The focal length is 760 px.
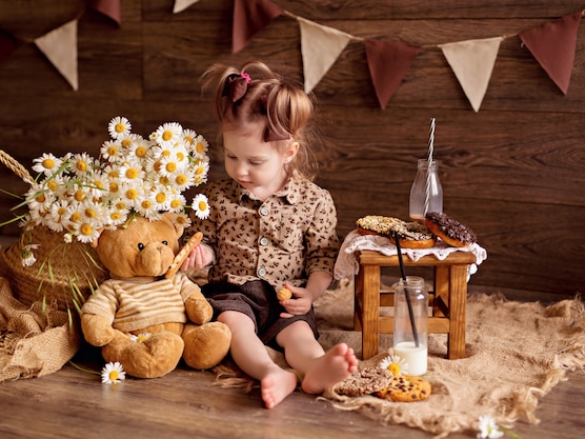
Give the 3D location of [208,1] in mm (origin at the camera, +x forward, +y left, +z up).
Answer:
(2633, 290, 754)

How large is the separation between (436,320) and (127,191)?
30.5 inches

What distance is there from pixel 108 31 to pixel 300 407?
69.7 inches

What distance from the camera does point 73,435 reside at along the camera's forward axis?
1436 mm

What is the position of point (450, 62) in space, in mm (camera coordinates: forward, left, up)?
(2381, -493, 488)

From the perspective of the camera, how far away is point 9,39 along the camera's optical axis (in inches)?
115

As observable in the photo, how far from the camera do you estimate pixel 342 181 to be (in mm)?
2612

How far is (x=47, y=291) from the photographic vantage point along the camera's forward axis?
185cm

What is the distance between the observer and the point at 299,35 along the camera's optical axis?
2.54 meters

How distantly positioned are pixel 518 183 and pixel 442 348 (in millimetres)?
750

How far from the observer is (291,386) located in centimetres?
160

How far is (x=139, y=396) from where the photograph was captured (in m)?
1.61

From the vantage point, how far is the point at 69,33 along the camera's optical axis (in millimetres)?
2816

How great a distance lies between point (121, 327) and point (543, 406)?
94 cm

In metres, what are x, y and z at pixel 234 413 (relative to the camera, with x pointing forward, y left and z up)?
(1.53, 0.12, -0.39)

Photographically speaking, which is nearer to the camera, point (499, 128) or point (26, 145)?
point (499, 128)

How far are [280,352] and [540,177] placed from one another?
106 cm

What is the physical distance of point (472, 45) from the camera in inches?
92.5

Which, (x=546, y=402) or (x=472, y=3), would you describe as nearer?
(x=546, y=402)

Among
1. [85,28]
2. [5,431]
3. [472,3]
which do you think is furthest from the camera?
[85,28]

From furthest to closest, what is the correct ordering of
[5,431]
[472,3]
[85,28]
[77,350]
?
[85,28] > [472,3] > [77,350] > [5,431]

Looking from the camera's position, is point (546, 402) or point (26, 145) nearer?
point (546, 402)

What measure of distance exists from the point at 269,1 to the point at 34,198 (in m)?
1.17
